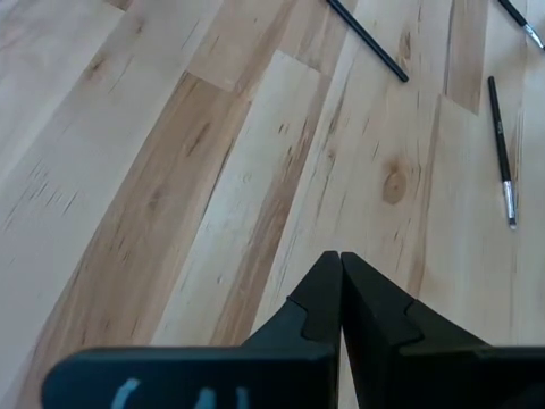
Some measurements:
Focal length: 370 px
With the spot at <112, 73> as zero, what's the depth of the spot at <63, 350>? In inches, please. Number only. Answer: -1.8
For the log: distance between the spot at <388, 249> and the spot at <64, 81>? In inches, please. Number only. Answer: 8.1
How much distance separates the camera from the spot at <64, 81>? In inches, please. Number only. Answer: 8.0
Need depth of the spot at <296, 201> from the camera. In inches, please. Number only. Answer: 8.7
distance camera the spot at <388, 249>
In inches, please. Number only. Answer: 9.0
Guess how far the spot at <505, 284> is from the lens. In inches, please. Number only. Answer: 9.8
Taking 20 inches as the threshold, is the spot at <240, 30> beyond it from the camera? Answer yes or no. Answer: no
